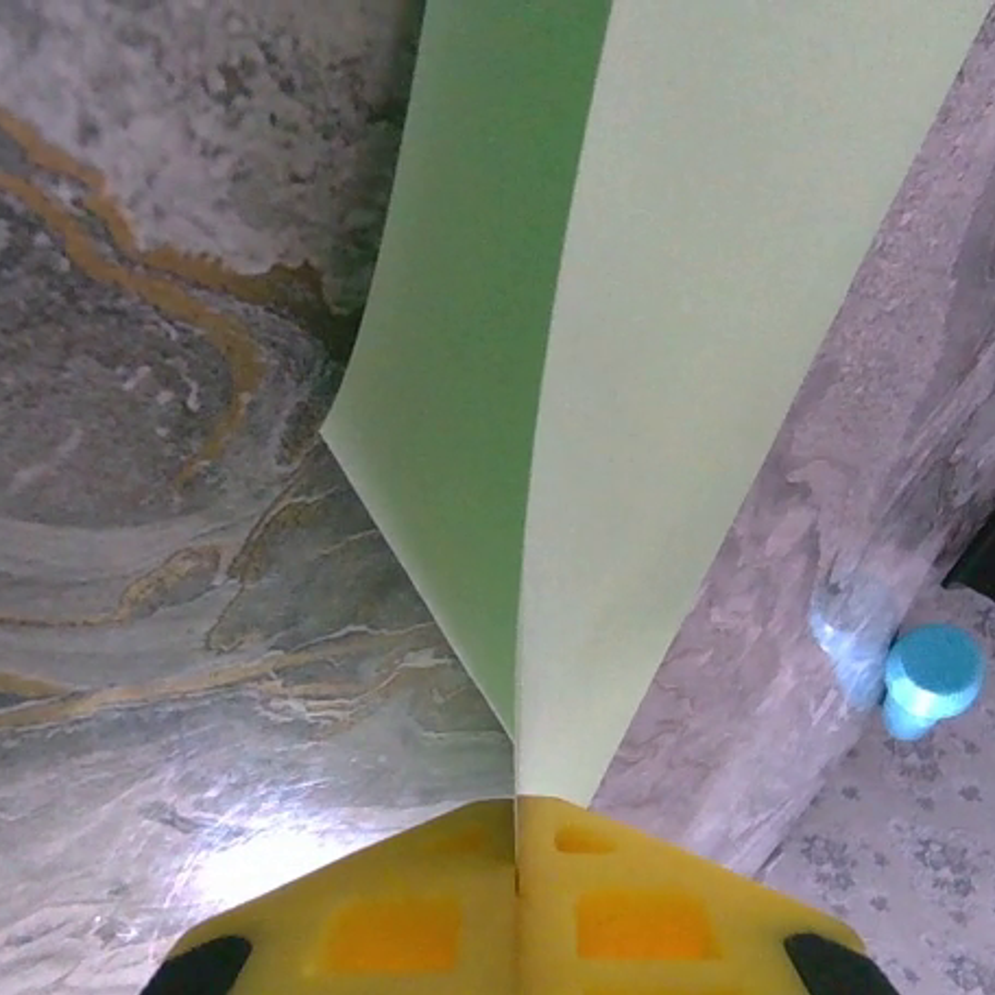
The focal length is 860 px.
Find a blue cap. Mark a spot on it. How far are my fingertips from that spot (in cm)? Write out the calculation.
Where the fingertips would meet: pixel (511, 847), depth ≈ 9.3 cm
Blue cap: pixel (937, 660), depth ≈ 41.2 cm
Forward = object depth - fingertip depth = 41.2 - 9.3 = 31.9 cm
Right of the fingertips ≈ 21.1 cm
Down from the fingertips ≈ 3.0 cm
Total distance = sqrt(forward^2 + right^2 + down^2) = sqrt(31.9^2 + 21.1^2 + 3.0^2) = 38.4 cm
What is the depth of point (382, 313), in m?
0.073
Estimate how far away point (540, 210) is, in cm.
6.5
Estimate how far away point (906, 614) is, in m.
0.423
